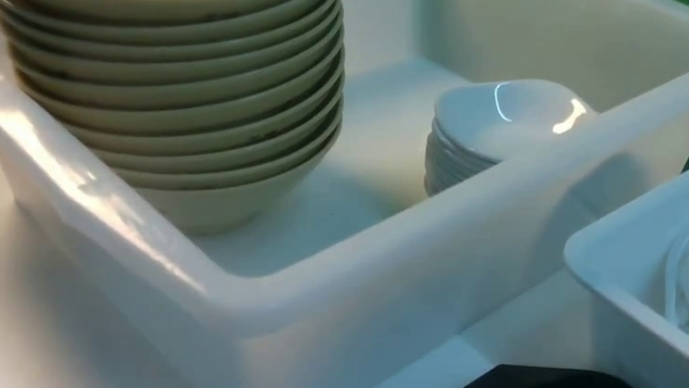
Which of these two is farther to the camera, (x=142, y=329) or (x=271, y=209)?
(x=271, y=209)

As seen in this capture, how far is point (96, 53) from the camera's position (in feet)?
1.619

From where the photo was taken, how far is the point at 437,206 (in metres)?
0.449

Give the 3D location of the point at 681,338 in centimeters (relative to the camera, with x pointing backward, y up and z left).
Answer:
(-44.3, -8.0, -18.5)

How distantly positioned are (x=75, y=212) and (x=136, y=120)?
9.3cm

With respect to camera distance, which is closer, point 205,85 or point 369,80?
point 205,85

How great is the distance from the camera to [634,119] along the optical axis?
54.0 centimetres

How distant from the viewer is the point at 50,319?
0.583 m

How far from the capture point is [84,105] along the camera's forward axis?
0.520m

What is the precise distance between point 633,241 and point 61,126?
14.08 inches

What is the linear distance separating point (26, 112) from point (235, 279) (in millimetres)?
193

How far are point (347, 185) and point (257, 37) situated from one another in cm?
22.6

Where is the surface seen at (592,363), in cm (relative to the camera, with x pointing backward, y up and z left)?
(-54.7, -11.4, -16.6)

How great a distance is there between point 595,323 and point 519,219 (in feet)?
0.267

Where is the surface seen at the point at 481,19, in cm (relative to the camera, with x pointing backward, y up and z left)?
(-85.0, 17.7, -13.9)

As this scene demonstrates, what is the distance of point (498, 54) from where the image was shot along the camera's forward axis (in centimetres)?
84.2

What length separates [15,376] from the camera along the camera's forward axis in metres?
0.543

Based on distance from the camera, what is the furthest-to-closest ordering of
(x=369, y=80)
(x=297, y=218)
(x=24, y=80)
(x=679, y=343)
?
(x=369, y=80) → (x=297, y=218) → (x=24, y=80) → (x=679, y=343)

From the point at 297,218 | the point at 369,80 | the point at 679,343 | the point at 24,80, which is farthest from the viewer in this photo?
the point at 369,80

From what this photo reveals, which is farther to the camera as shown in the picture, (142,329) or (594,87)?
(594,87)

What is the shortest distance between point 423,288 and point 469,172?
122 millimetres

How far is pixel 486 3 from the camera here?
0.837 meters

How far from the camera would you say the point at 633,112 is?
0.544 m
